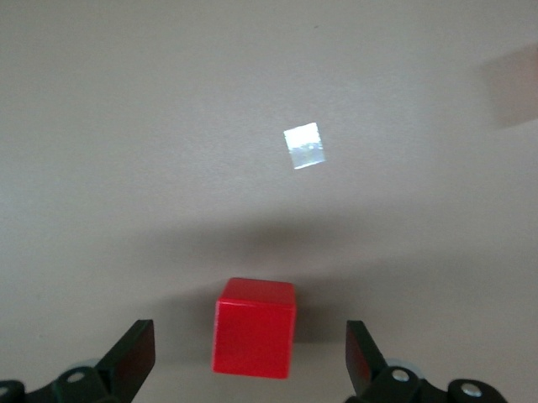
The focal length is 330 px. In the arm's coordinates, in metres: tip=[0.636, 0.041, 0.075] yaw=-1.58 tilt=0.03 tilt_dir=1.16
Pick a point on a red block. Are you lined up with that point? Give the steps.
Red block: at (255, 315)
Going straight down, the gripper lands at: (257, 297)
Error right in the image: about -0.001 m
Error up in the image: about -0.008 m
Image right, in the arm's axes = (cos(yaw), sin(yaw)) = (cos(-1.58), sin(-1.58)) = (-0.009, -1.000)
Image up, in the arm's axes = (-sin(yaw), cos(yaw)) = (1.000, -0.009)
Move = error right * image right + error up * image up = -0.001 * (-0.009, -1.000) + (-0.008) * (1.000, -0.009) = (-0.008, 0.001) m
Goal = tip + move = (0.636, 0.041) + (-0.008, 0.001) = (0.628, 0.042) m
Length of the move = sqrt((-0.008)^2 + 0.001^2) = 0.008 m
Lined up (within 0.02 m)? 0.008 < 0.02, so yes
